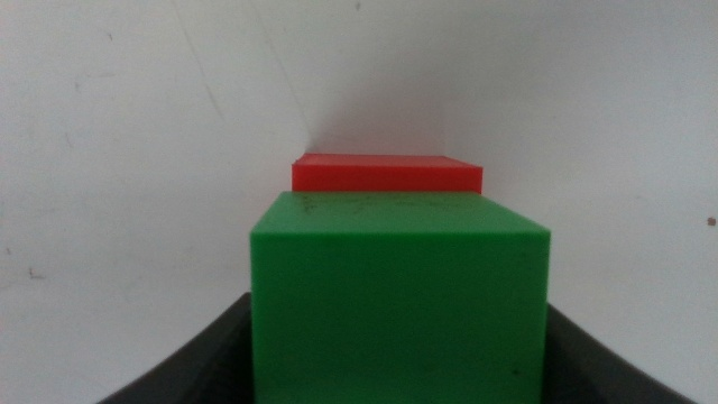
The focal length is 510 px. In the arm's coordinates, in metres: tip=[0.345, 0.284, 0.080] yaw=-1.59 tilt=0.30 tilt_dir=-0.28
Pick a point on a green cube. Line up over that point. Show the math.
Green cube: pixel (399, 275)
Spot straight below the gripper: (382, 341)
Gap right in the image ~ -0.001 m
Gap up in the image ~ 0.022 m
Image right, in the arm's axes = (cos(yaw), sin(yaw)) = (cos(-1.59), sin(-1.59)) = (-0.019, -1.000)
Image up, in the arm's axes = (-sin(yaw), cos(yaw)) = (1.000, -0.019)
Move = gap right * image right + gap up * image up = -0.001 * (-0.019, -1.000) + 0.022 * (1.000, -0.019) = (0.022, 0.001) m
Goal = tip + move = (0.345, 0.284) + (0.022, 0.001) = (0.367, 0.285) m
Distance to move = sqrt(0.022**2 + 0.001**2) = 0.022 m
Lined up before moving (within 0.02 m)? 0.022 >= 0.02, so no
